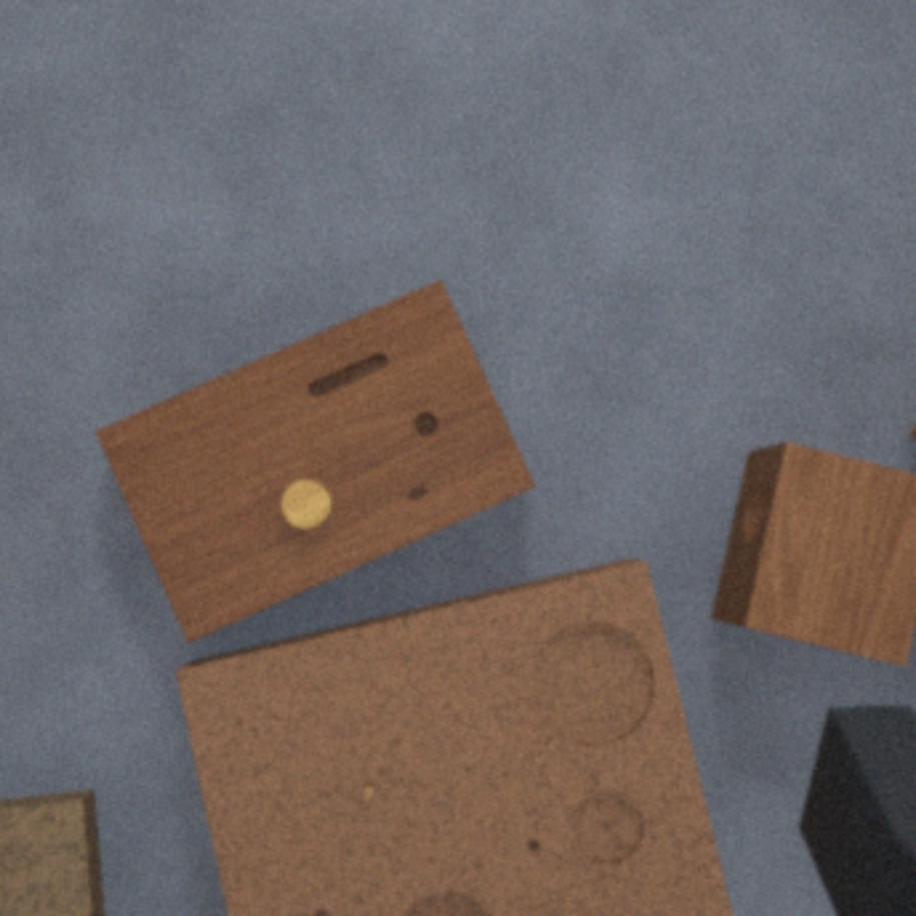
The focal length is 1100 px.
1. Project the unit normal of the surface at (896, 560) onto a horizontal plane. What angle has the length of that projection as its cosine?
90°.
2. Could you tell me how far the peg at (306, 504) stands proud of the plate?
0.8 centimeters.
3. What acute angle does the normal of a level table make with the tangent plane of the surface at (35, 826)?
90°.
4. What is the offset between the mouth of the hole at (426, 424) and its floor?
1.3 centimeters.
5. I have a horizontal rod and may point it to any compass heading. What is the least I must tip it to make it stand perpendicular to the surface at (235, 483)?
90°.
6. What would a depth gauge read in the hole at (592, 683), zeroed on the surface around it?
0.4 centimeters.
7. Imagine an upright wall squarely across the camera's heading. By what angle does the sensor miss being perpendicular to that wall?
6°.
